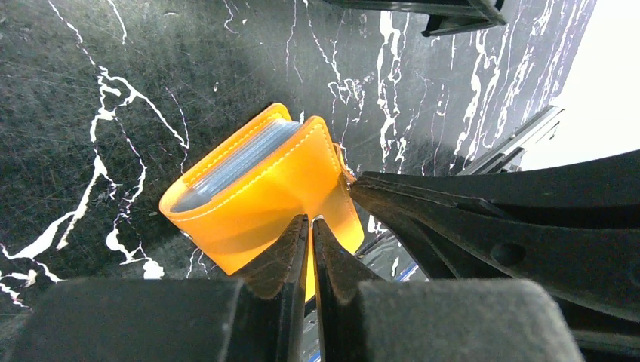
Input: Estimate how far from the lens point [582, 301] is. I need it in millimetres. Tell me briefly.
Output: That's 76 millimetres.
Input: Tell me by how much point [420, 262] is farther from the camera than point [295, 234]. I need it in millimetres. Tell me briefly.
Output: Depth difference is 36 millimetres.
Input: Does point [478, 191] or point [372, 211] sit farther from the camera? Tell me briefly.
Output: Looks like point [372, 211].
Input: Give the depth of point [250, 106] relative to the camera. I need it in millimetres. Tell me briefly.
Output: About 149 millimetres from the camera.
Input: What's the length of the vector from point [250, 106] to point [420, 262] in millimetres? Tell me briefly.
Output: Roughly 108 millimetres in a straight line.
